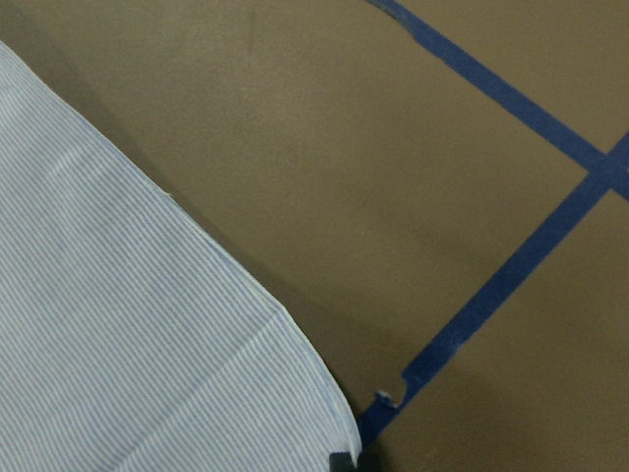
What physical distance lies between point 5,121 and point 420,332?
241 millimetres

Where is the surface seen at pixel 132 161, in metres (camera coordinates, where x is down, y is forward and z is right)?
(-0.037, 0.227, -0.091)

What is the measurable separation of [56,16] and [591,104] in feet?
0.91

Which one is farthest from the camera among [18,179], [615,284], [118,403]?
[18,179]

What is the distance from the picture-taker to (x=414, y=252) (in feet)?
0.63

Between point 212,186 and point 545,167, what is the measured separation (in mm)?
147

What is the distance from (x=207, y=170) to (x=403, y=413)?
0.454ft

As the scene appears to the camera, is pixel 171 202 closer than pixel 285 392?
No

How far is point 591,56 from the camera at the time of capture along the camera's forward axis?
0.20 meters

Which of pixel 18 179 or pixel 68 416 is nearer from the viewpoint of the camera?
pixel 68 416

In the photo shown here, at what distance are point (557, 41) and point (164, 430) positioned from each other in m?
0.24

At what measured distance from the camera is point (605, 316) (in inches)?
6.87

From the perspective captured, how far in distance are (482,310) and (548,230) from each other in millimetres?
43

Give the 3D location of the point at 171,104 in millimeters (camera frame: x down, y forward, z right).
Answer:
(-66, 229, -72)

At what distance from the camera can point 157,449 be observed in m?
0.19

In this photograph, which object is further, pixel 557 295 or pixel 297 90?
pixel 297 90

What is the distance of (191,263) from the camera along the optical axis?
20.9 cm

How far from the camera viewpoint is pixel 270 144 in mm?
214

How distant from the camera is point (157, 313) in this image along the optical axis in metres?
0.21

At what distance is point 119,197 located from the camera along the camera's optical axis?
22.2 cm

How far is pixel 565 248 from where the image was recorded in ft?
0.60

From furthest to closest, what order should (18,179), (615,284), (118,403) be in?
(18,179)
(118,403)
(615,284)

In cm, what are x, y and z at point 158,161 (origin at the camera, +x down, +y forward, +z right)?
(-3.7, 22.4, -7.6)
